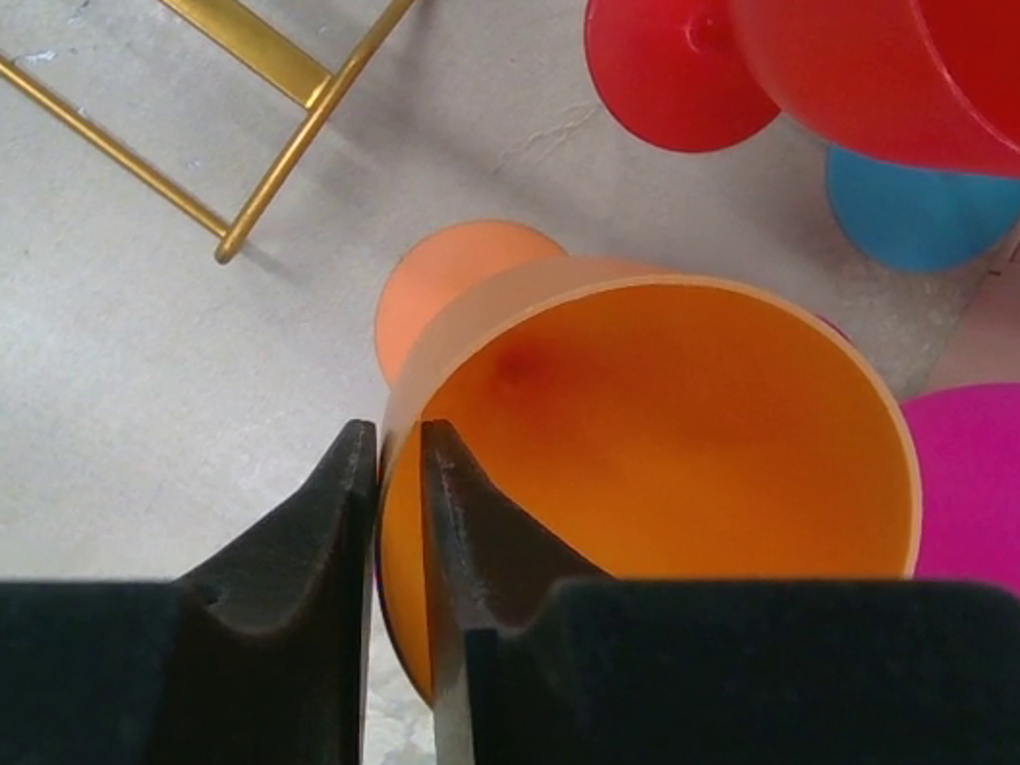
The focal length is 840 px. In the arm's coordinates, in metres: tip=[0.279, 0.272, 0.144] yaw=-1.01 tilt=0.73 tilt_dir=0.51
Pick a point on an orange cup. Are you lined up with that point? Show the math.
Orange cup: at (673, 412)
Spot straight below the gripper: (385, 327)
Offset right in the image ≈ 0.057 m
Offset up in the image ≈ -0.003 m
Image right, in the arm's axes = (cos(yaw), sin(yaw)) = (cos(-1.01), sin(-1.01)) = (0.532, -0.847)
Image up, in the arm's axes = (-sin(yaw), cos(yaw)) = (0.847, 0.532)
Move = offset right * image right + offset up * image up = 0.057 * (0.532, -0.847) + (-0.003) * (0.847, 0.532) = (0.028, -0.050) m
Target = tip + move = (0.279, 0.272) + (0.028, -0.050) = (0.307, 0.222) m
Distance to move = sqrt(0.028^2 + (-0.050)^2) = 0.057 m
Lined up (within 0.02 m)? 0.057 >= 0.02, so no
